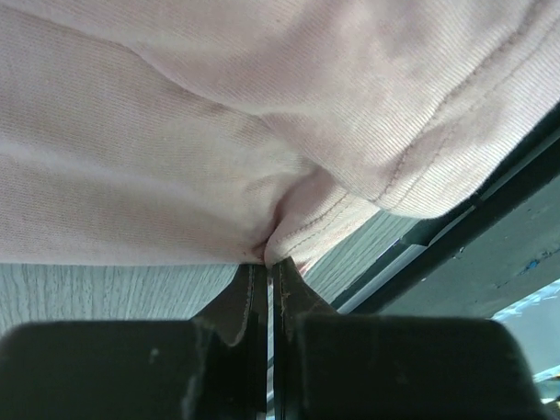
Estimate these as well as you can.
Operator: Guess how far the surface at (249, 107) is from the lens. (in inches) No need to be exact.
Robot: around 3 inches
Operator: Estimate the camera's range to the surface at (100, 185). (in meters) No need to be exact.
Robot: around 0.10 meters
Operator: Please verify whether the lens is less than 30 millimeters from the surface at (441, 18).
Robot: no
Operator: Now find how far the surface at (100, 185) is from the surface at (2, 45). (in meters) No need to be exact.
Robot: around 0.04 meters
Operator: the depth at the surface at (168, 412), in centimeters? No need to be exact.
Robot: around 3 centimeters
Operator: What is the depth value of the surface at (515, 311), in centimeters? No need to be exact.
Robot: around 26 centimeters
